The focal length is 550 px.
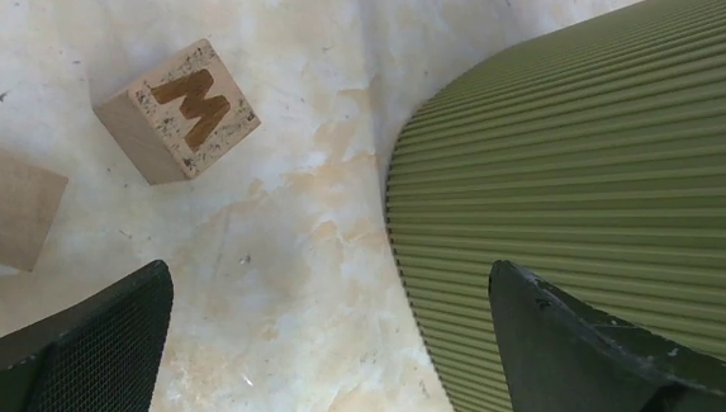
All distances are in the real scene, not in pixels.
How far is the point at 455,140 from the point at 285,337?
101 mm

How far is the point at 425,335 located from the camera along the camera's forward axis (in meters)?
0.25

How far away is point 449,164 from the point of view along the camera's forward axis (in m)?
0.22

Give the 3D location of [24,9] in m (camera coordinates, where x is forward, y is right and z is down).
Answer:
(0.146, -0.095, -0.055)

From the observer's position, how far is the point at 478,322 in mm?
219

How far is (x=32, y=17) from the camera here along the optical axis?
0.483 ft

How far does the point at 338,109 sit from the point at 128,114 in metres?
0.10

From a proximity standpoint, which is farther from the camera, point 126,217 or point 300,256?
point 300,256

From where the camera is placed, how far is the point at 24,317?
14.4cm

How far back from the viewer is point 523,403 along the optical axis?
0.408ft

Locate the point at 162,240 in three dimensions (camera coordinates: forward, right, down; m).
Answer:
(0.172, -0.064, 0.011)

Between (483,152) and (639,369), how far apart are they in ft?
0.44

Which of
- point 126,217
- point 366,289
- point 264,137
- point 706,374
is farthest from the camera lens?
point 366,289

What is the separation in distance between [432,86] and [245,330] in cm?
14.7

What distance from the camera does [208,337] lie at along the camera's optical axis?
18.2cm

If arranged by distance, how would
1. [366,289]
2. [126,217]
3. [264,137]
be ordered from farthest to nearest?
[366,289], [264,137], [126,217]

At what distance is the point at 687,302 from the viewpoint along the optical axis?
0.15 meters

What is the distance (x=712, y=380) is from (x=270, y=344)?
15.2 centimetres

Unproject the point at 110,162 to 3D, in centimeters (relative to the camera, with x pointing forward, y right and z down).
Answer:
(16.2, -7.7, -1.3)

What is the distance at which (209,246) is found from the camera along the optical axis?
0.602ft

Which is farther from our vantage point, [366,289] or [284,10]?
[366,289]

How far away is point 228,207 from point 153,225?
28mm

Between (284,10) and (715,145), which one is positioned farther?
(284,10)
